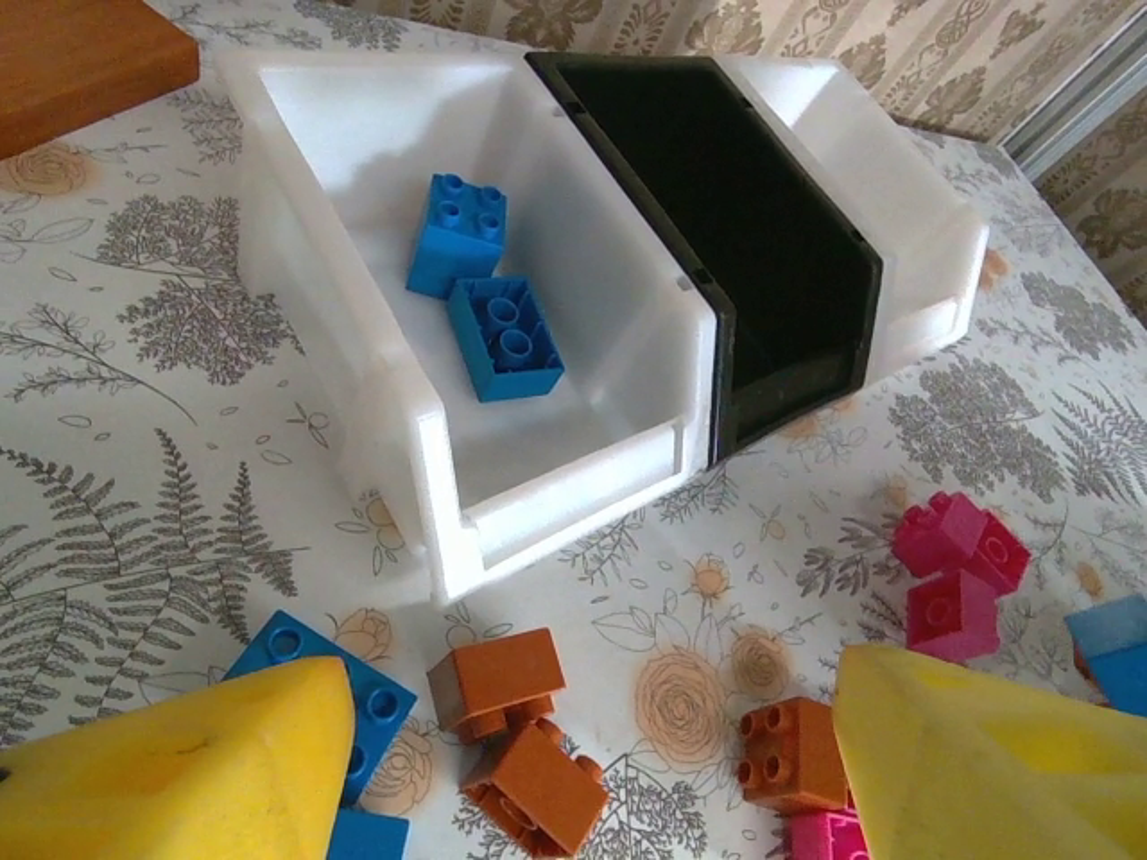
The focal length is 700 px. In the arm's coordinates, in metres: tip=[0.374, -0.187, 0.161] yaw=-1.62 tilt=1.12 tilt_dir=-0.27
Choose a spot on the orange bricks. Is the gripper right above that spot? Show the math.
Orange bricks: at (520, 735)
Going straight down, the gripper lands at: (391, 815)
Gap right in the image ≈ 0.028 m
Gap up in the image ≈ 0.018 m
Image right, in the arm's axes = (cos(yaw), sin(yaw)) = (cos(-1.62), sin(-1.62)) = (-0.049, -0.999)
Image up, in the arm's axes = (-sin(yaw), cos(yaw)) = (0.999, -0.049)
Move = gap right · image right + gap up · image up = 0.028 · (-0.049, -0.999) + 0.018 · (0.999, -0.049) = (0.017, -0.029) m
Target = tip + move = (0.374, -0.187) + (0.017, -0.029) = (0.391, -0.216) m
Distance to move = √(0.017² + (-0.029)²) = 0.034 m
Lined up (within 0.02 m)? 0.034 ≥ 0.02, so no
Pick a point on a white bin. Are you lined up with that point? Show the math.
White bin: at (565, 493)
Going straight down, the gripper lands at: (391, 815)
Gap right in the image ≈ 0.035 m
Gap up in the image ≈ 0.091 m
Image right, in the arm's axes = (cos(yaw), sin(yaw)) = (cos(-1.62), sin(-1.62)) = (-0.049, -0.999)
Image up, in the arm's axes = (-sin(yaw), cos(yaw)) = (0.999, -0.049)
Move = gap right · image right + gap up · image up = 0.035 · (-0.049, -0.999) + 0.091 · (0.999, -0.049) = (0.089, -0.039) m
Target = tip + move = (0.374, -0.187) + (0.089, -0.039) = (0.463, -0.226) m
Distance to move = √(0.089² + (-0.039)²) = 0.097 m
Lined up (within 0.02 m)? 0.097 ≥ 0.02, so no
